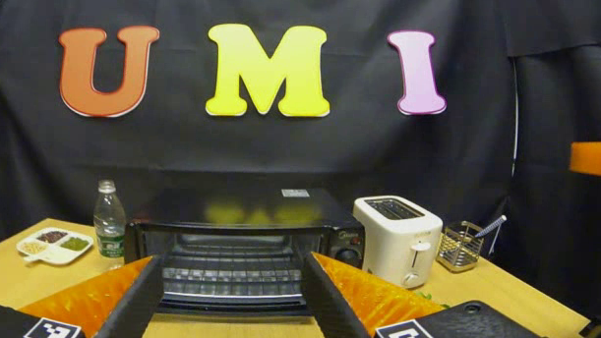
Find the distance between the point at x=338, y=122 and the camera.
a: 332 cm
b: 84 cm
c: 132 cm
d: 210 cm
b
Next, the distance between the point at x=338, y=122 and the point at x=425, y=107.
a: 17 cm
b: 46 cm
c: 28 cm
c
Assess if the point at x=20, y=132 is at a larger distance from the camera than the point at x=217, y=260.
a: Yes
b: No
a
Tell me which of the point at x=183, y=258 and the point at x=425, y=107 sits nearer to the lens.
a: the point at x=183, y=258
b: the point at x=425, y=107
a
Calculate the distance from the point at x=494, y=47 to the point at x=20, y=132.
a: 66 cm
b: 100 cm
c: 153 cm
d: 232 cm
c
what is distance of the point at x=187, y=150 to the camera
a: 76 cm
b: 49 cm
a
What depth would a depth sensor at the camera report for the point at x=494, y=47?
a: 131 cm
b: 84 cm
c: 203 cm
b
